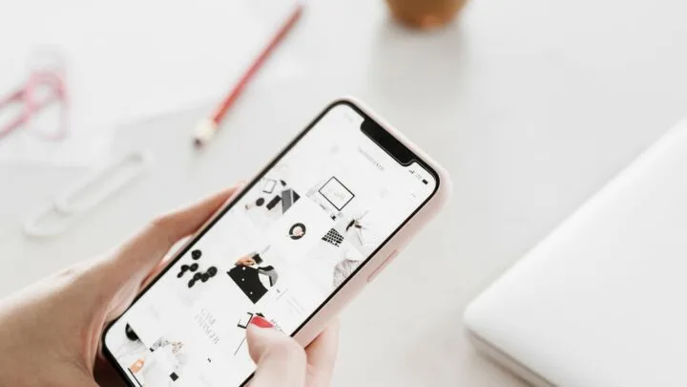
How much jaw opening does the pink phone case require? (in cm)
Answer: 6.7
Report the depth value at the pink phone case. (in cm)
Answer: 50.3
